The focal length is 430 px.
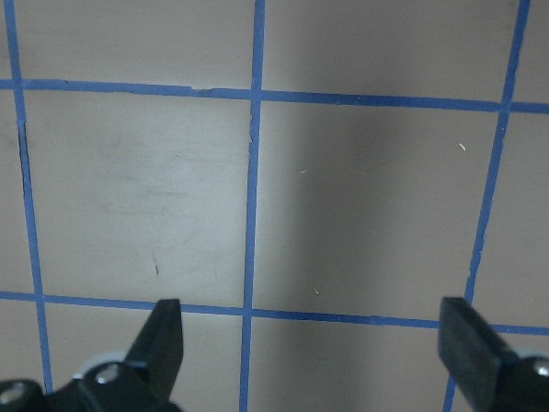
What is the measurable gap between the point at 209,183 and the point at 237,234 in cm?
6.3

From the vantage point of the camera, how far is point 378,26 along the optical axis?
15.55 inches

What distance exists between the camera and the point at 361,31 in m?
0.397

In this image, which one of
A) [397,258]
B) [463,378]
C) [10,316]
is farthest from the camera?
[10,316]

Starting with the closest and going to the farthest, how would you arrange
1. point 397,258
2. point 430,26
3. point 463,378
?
point 463,378
point 430,26
point 397,258

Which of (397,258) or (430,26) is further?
(397,258)

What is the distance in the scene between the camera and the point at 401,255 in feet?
1.492

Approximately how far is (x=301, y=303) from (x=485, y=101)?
0.278m

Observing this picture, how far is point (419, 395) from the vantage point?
1.642 ft

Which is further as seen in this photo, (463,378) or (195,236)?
(195,236)

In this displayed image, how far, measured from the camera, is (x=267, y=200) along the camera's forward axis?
447 millimetres

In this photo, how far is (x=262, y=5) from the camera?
1.300ft

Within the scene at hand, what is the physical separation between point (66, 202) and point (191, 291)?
0.164 metres

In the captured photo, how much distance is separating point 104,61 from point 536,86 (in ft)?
1.358

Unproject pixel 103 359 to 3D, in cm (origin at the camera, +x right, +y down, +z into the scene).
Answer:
(-20.2, 18.1, 51.0)

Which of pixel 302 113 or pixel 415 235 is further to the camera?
pixel 415 235

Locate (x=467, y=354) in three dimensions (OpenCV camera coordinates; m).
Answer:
(0.055, 0.042, 0.121)

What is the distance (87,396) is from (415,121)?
0.389 meters

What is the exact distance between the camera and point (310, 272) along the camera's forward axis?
0.466 metres

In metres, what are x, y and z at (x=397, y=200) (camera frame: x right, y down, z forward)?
(0.126, -0.005, 0.439)

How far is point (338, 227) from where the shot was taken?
1.478ft

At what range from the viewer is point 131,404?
86 mm

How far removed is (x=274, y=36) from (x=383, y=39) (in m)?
0.102
